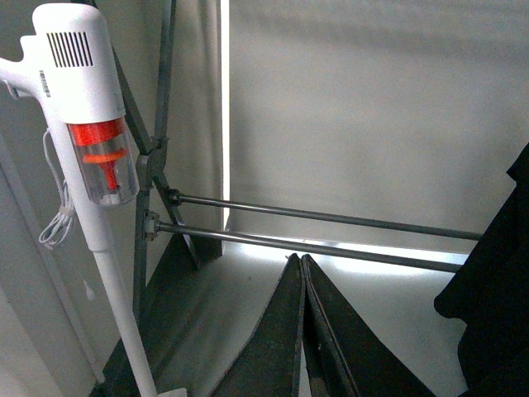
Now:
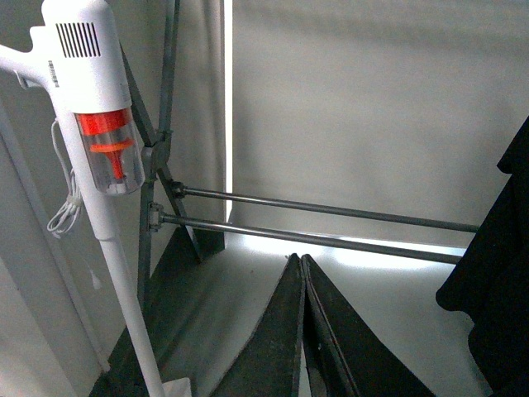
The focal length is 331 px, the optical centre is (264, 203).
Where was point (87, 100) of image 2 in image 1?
[79, 110]
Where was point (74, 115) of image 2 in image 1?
[66, 125]
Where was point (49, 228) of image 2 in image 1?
[41, 240]
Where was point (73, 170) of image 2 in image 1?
[65, 181]
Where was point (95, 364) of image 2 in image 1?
[89, 375]
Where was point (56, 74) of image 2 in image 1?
[47, 83]
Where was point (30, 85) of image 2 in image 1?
[20, 95]
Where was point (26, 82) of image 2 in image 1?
[16, 92]
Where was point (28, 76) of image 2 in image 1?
[19, 86]
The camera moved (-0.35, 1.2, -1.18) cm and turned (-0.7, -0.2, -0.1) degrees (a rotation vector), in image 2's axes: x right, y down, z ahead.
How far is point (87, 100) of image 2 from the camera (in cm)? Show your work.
Same point in image 1: (79, 110)
Lens distortion: small
Without the rotation = (79, 110) rotated by (0.7, 0.2, 0.1) degrees = (80, 105)
Shift in x = 80 - 87 = -7 px, too small to triangulate
Estimated depth ~ 49.7 cm
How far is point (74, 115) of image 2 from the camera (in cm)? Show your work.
Same point in image 1: (66, 125)
Lens distortion: small
Without the rotation = (66, 125) rotated by (0.7, 0.2, 0.1) degrees = (67, 121)
Shift in x = 67 - 74 = -7 px, too small to triangulate
Estimated depth ~ 51.8 cm
